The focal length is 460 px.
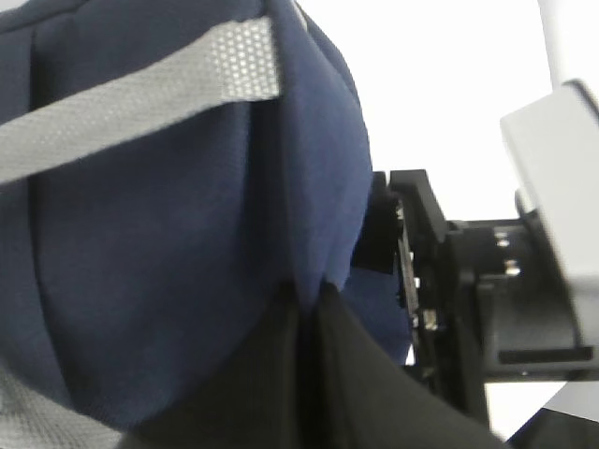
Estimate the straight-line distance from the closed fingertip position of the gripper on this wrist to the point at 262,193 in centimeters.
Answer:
4.0

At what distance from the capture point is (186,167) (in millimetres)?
131

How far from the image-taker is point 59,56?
0.454 feet

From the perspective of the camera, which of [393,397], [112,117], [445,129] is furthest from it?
[445,129]

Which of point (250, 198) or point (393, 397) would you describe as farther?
point (250, 198)

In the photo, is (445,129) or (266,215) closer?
(266,215)

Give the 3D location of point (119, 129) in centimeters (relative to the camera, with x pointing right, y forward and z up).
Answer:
(-4.7, 12.1, 2.1)

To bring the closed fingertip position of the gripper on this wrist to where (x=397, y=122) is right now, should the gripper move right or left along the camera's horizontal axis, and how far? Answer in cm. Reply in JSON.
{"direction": "right", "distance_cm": 9.4}

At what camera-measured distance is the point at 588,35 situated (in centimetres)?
75.9

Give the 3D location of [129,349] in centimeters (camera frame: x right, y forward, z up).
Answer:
(-5.1, 13.8, -4.2)

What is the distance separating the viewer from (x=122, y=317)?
0.136 meters

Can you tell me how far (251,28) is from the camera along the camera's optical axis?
0.116 meters

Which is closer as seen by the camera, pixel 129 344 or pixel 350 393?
pixel 350 393

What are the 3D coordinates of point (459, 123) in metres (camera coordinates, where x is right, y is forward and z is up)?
(0.179, 0.520, 0.097)

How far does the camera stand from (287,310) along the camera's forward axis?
102mm

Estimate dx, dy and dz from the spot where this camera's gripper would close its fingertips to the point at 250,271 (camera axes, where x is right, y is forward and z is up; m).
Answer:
(-0.017, 0.017, 0.013)

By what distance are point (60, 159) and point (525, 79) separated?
642mm

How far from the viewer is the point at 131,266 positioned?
13.5cm

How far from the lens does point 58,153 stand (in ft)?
0.399

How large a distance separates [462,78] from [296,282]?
48.6 centimetres

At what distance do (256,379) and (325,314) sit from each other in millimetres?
29

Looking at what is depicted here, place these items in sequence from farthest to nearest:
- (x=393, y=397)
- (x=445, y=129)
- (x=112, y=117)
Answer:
(x=445, y=129) → (x=112, y=117) → (x=393, y=397)

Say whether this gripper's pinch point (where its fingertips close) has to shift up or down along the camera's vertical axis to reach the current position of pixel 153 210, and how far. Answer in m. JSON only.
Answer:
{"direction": "up", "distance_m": 0.031}

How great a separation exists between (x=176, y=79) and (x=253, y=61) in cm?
2.0

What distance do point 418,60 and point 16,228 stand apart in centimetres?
43.9

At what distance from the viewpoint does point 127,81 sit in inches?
4.68

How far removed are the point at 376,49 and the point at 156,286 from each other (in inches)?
14.86
